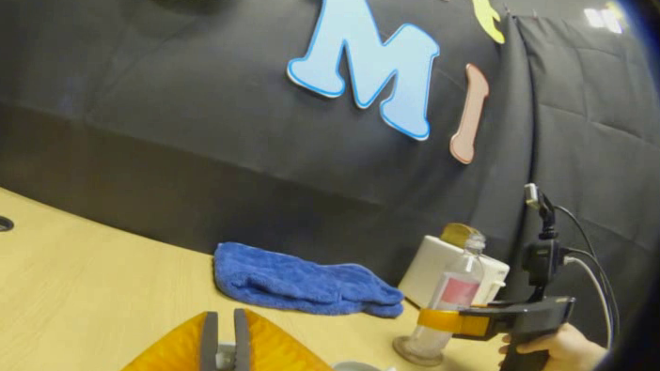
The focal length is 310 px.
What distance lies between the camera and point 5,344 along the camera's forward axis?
0.277 ft

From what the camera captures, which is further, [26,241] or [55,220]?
[55,220]

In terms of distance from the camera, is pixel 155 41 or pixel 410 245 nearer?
pixel 155 41

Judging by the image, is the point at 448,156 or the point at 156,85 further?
the point at 448,156

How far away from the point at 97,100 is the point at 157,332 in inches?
16.37

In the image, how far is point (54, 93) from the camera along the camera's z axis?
0.315m

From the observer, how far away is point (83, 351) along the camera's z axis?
0.449 feet

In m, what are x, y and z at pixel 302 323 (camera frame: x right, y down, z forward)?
(-0.024, 0.214, 0.375)

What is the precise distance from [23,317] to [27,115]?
0.414m

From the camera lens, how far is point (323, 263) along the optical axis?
24.78 inches

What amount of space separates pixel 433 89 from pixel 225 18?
524mm

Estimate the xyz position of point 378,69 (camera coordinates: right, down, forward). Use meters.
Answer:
(0.123, -0.279, 0.616)

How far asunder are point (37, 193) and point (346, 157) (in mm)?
601

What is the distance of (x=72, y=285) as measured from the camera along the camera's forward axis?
21.0 centimetres

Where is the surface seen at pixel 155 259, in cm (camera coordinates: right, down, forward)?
(-25.1, 13.0, 37.8)

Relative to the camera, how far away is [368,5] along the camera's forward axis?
1.959ft

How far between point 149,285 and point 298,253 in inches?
13.06

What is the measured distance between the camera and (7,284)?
13.9 cm

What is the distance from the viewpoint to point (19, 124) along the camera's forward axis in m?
0.290

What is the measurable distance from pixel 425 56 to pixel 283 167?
1.638 feet

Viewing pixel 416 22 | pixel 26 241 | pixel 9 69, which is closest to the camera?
pixel 26 241

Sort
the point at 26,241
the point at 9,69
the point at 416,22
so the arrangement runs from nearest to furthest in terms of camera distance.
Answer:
the point at 26,241, the point at 9,69, the point at 416,22

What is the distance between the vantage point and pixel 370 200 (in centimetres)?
65.3
